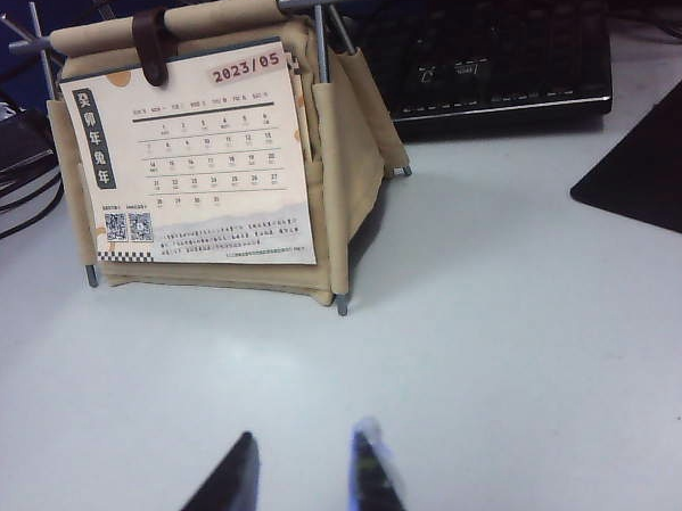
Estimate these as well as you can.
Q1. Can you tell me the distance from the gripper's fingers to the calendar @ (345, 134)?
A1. about 20.5 centimetres

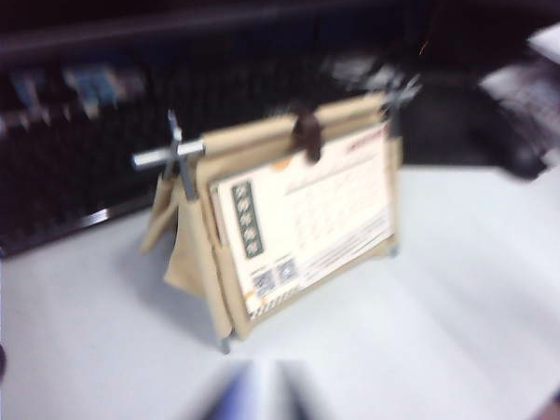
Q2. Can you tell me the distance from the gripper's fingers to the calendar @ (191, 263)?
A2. about 21.8 centimetres

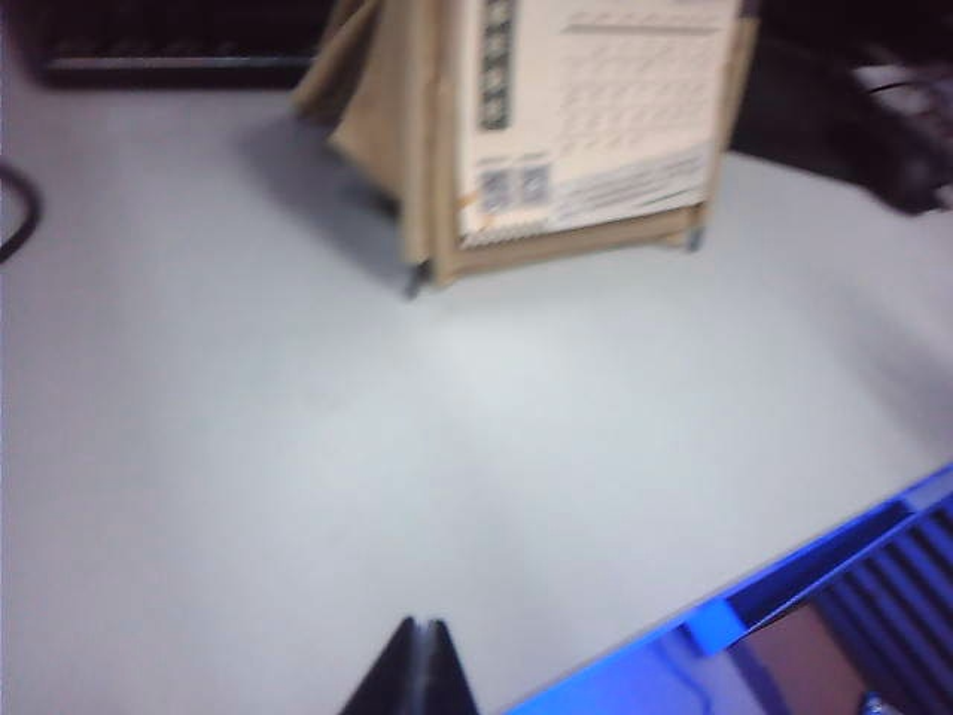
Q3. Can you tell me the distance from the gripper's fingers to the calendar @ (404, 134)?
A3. about 22.3 centimetres

